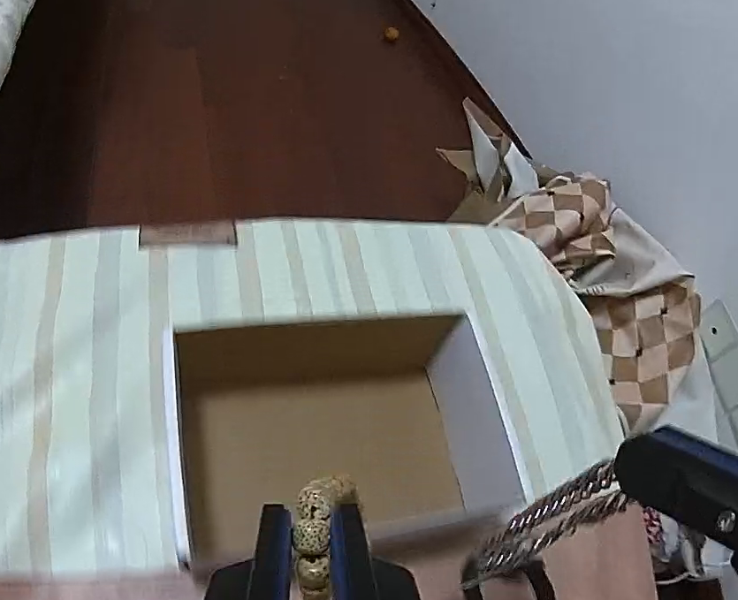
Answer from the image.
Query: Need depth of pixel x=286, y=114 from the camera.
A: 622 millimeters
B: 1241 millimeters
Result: B: 1241 millimeters
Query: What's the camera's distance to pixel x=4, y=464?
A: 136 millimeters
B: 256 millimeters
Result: B: 256 millimeters
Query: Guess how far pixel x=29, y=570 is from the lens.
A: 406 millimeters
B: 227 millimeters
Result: B: 227 millimeters
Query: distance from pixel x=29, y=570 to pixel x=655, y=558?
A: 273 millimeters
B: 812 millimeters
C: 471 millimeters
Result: B: 812 millimeters
